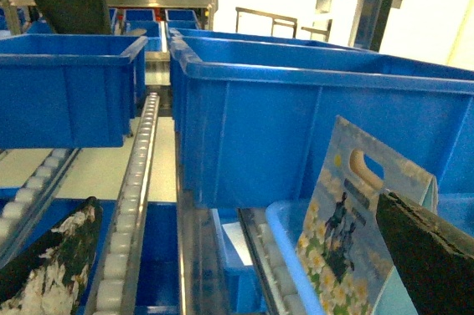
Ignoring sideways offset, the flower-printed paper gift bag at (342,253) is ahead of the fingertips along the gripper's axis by 0.109 m.
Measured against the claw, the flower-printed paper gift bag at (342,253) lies right.
